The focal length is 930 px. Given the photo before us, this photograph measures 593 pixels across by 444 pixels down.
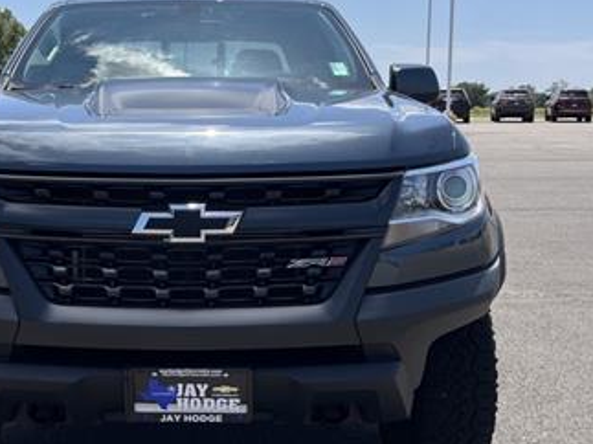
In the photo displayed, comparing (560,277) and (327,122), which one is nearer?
(327,122)

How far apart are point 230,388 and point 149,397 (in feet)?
0.74

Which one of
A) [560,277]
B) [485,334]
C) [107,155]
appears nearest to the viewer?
[107,155]

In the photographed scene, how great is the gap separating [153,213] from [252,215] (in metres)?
0.27

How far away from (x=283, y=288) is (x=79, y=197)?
2.03 feet

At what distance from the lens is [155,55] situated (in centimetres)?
404

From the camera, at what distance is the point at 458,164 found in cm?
286

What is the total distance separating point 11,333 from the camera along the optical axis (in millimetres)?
2526

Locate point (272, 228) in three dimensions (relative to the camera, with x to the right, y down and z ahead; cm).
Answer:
(-7, 2, 254)

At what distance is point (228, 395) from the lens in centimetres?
259

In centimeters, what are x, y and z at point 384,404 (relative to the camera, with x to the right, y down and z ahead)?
(24, 51, 268)

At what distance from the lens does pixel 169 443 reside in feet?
12.2

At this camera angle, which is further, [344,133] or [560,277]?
[560,277]

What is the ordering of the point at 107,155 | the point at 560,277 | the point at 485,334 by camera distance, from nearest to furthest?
the point at 107,155, the point at 485,334, the point at 560,277

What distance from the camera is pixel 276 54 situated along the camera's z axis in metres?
4.10

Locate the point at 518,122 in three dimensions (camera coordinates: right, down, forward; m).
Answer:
(10.31, -4.71, 45.02)

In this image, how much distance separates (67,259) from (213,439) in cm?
148

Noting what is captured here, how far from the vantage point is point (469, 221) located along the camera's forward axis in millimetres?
2827

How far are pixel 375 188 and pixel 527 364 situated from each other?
103 inches

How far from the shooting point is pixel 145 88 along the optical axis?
10.7 feet

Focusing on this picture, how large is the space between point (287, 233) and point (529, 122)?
141ft

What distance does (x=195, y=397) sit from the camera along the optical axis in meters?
2.59

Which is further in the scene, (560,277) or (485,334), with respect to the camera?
(560,277)
